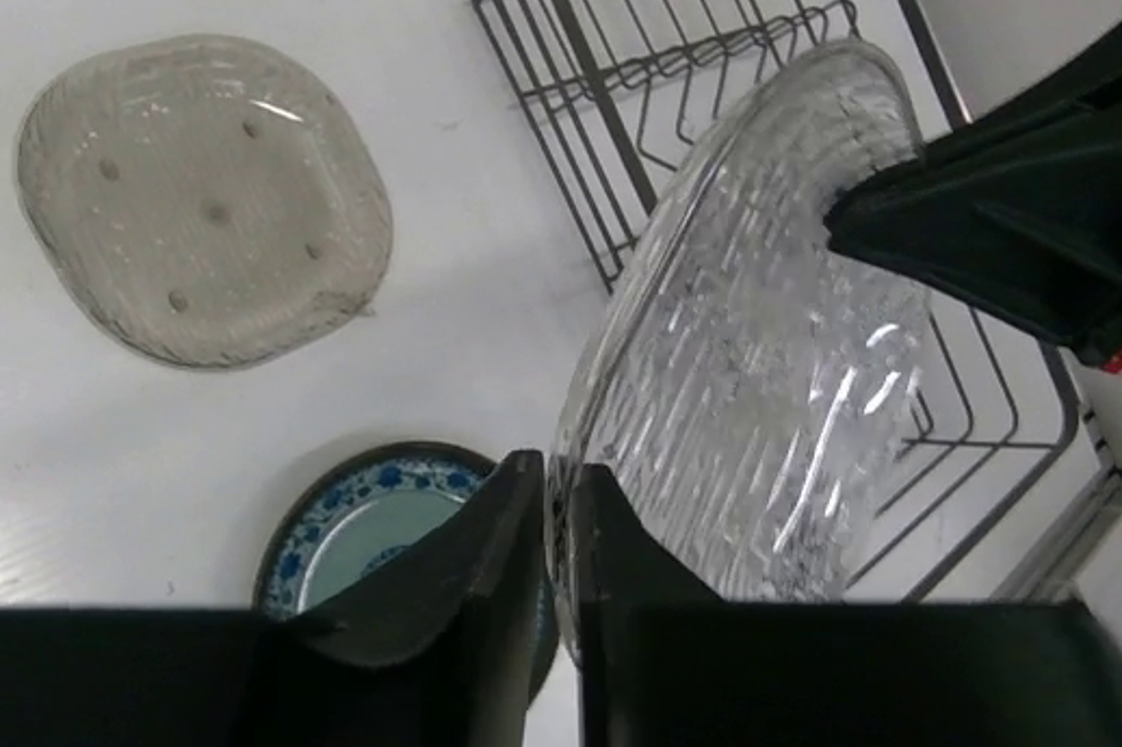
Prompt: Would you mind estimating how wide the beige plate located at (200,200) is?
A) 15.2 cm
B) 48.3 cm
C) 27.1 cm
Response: A

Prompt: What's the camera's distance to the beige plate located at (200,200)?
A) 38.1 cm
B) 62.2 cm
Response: A

